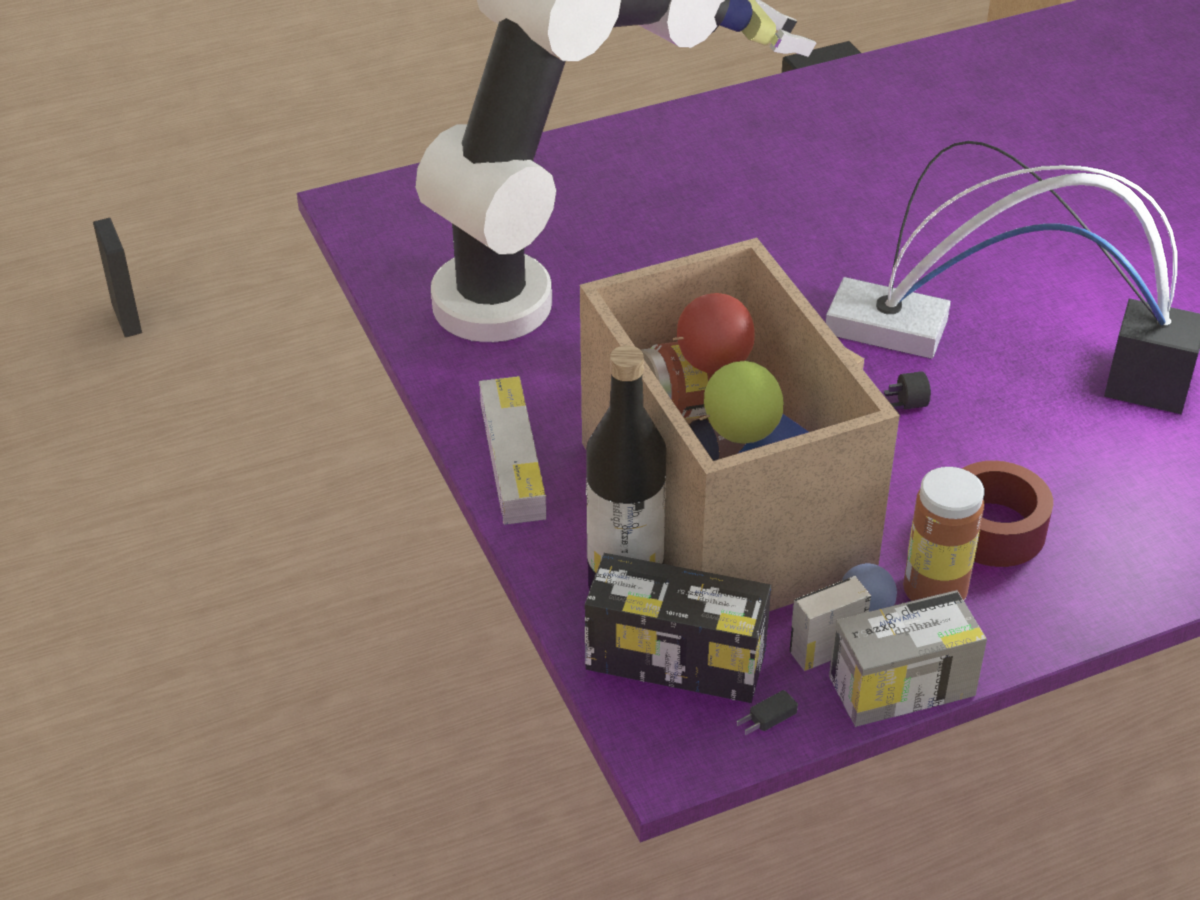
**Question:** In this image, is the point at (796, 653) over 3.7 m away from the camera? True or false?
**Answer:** False

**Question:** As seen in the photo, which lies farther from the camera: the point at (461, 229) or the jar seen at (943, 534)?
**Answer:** The point at (461, 229), by depth.

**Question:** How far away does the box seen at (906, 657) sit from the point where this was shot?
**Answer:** Maybe 1.75 m.

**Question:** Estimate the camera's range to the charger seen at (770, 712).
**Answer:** 1.79 m, roughly.

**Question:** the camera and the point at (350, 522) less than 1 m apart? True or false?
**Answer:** False

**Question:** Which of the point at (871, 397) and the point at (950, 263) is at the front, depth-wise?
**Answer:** The point at (871, 397) is nearer.

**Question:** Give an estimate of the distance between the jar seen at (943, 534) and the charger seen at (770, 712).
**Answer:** approx 0.24 m

